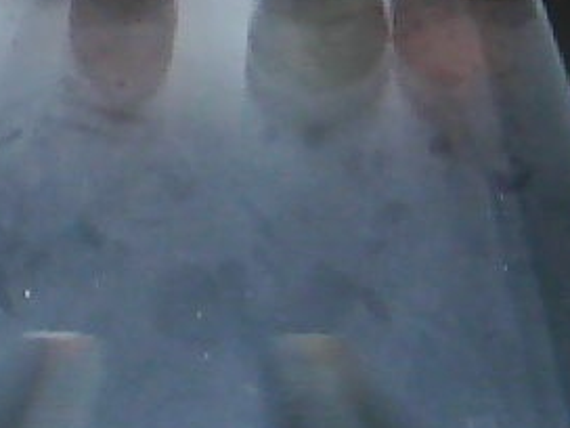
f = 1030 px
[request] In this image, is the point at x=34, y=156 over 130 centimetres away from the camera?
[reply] No.
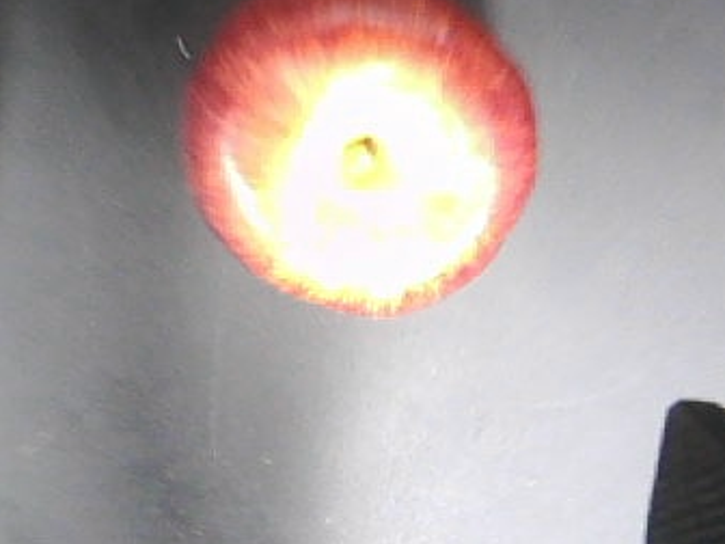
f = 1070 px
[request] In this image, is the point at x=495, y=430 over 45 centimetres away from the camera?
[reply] No.
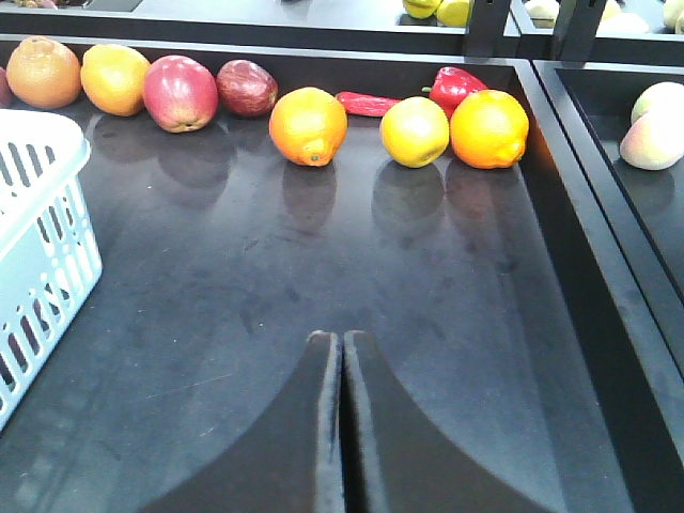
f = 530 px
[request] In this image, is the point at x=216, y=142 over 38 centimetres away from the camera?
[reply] Yes.
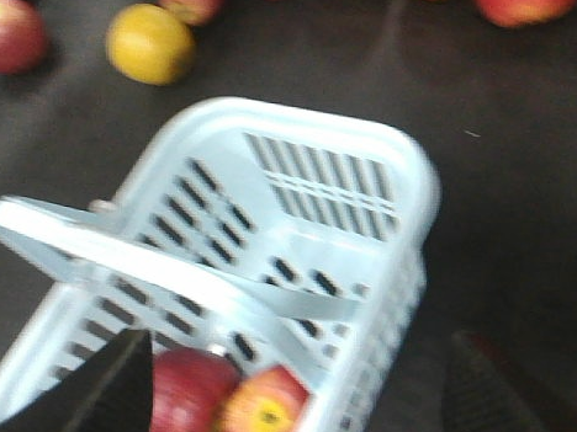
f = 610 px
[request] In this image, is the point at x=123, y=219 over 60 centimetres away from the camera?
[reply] No.
